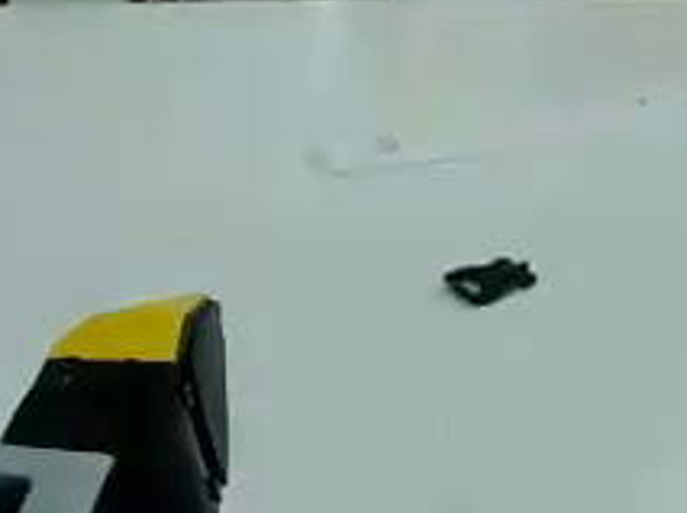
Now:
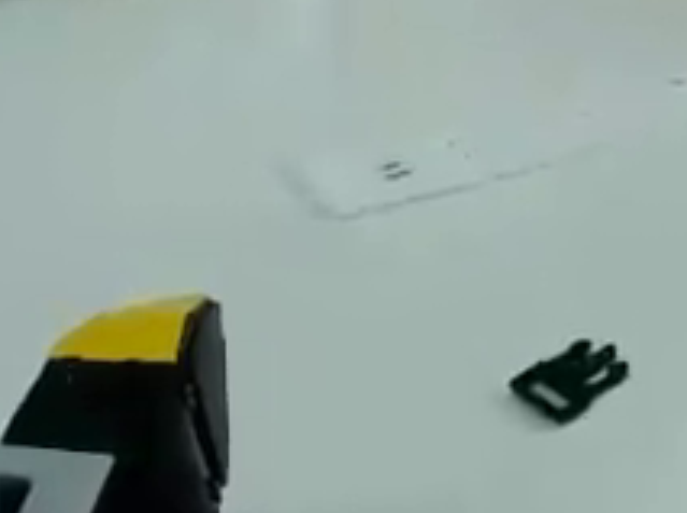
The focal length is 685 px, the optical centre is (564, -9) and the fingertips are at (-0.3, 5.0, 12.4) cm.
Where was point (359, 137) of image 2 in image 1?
[372, 145]
